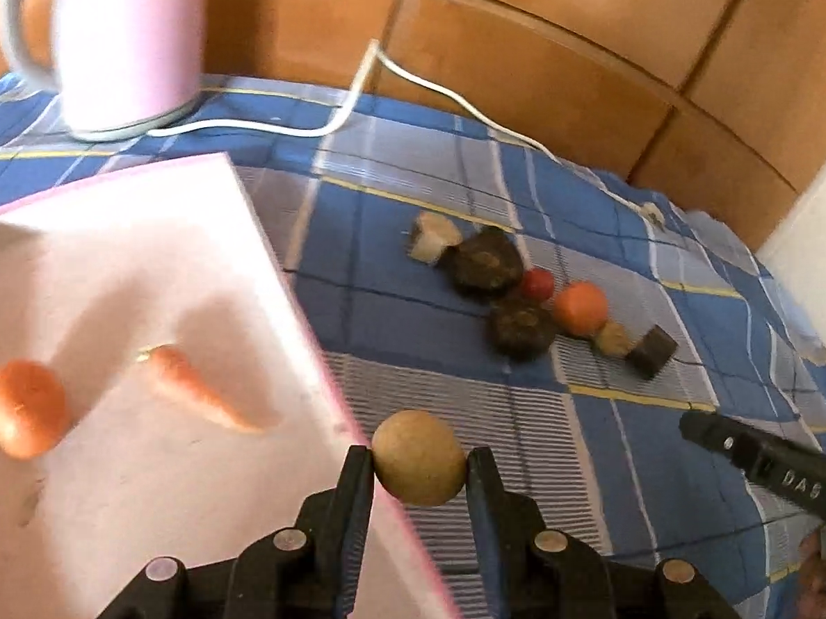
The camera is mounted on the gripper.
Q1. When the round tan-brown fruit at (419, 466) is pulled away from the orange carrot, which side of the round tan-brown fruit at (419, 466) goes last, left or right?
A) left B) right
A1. A) left

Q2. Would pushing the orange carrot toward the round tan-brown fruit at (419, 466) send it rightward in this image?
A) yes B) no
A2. A) yes

